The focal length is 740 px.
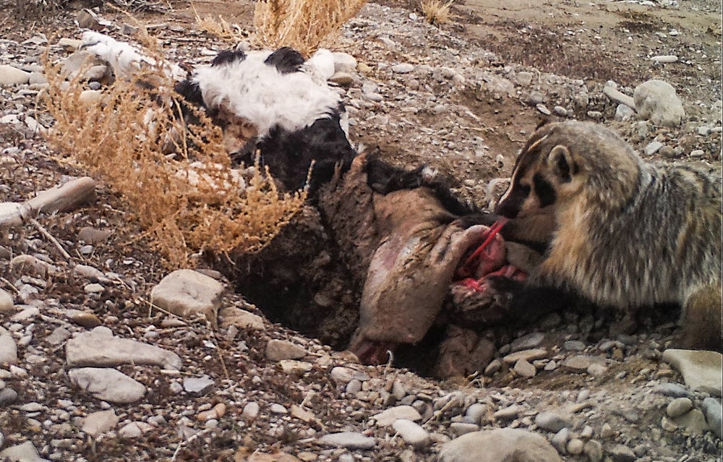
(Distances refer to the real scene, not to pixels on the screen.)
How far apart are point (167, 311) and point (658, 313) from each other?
0.90 m

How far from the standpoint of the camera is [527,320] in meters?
1.49

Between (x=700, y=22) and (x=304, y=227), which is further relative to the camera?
(x=304, y=227)

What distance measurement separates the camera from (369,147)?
5.76 feet

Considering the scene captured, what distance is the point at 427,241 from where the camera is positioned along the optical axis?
153cm

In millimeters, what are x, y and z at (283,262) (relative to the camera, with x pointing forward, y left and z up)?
(1753, 185, -75)

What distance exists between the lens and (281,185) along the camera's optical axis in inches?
70.9

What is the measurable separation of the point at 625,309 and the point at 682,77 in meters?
0.45

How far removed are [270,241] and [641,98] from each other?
83 centimetres

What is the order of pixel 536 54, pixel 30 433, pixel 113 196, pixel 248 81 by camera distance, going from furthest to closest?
pixel 248 81, pixel 113 196, pixel 536 54, pixel 30 433

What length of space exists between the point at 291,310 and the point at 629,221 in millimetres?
740

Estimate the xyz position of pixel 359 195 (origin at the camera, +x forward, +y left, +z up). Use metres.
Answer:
(1.67, 0.00, 0.08)

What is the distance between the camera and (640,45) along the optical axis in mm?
1283

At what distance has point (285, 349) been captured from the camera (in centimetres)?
136

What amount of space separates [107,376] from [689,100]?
999mm

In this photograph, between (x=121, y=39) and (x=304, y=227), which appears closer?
(x=304, y=227)

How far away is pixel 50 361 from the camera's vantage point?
1.13 metres

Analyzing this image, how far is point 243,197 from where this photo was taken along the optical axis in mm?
1762

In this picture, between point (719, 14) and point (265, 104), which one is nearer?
point (719, 14)

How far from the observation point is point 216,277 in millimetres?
1582

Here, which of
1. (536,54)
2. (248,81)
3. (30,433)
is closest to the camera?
(30,433)

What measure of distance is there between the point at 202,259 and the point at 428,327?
0.52 m

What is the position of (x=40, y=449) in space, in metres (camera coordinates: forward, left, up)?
(0.96, 0.42, -0.28)
